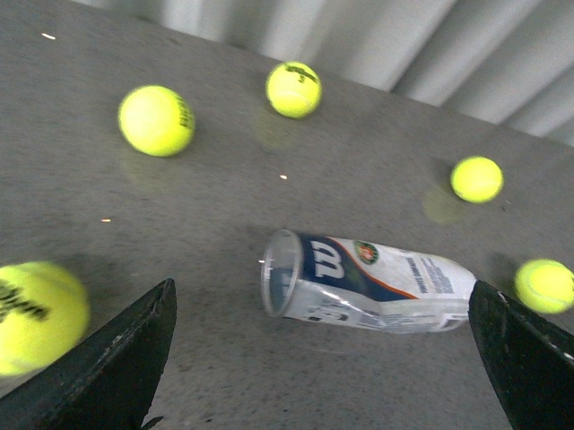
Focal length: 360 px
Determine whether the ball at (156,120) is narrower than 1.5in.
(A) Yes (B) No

(B)

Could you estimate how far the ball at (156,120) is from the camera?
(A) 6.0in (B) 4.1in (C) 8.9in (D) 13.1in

(D)

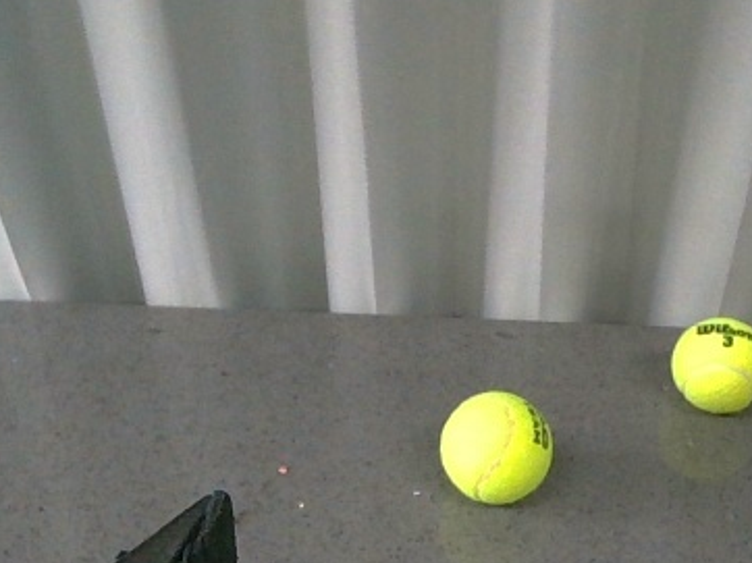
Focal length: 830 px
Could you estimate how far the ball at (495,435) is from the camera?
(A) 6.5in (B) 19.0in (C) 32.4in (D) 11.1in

(B)

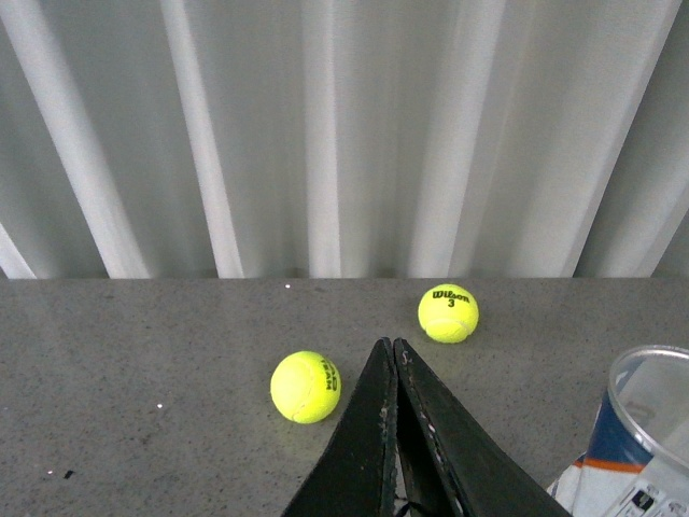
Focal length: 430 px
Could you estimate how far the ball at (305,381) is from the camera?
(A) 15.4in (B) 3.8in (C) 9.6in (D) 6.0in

(A)

